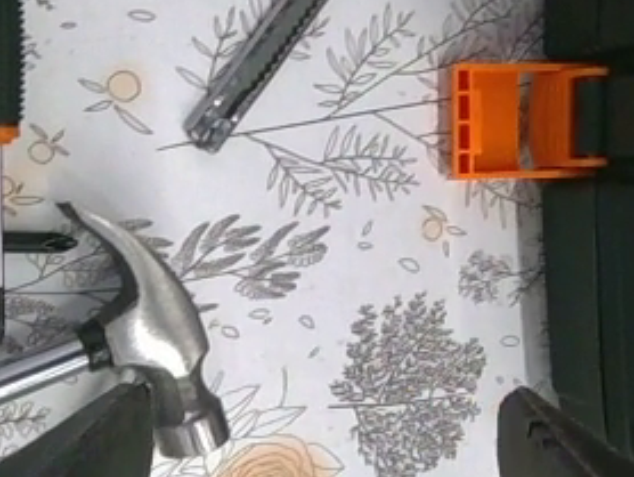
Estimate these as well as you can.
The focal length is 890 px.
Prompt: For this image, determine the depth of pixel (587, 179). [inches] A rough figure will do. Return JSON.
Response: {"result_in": 11}

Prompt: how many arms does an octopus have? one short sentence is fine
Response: an octopus has eight arms.

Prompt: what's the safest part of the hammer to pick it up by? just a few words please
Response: by its handle

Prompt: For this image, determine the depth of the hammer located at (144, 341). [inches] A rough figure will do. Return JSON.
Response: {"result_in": 9}

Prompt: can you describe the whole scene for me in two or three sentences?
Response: a metal claw hammer and a few other tool-like items are laid out on a white surface printed with leaves and flowers. there's a bright orange plastic piece near the upper right, next to something dark along the right edge. the dark tips of a gripper poke in at the bottom corners.

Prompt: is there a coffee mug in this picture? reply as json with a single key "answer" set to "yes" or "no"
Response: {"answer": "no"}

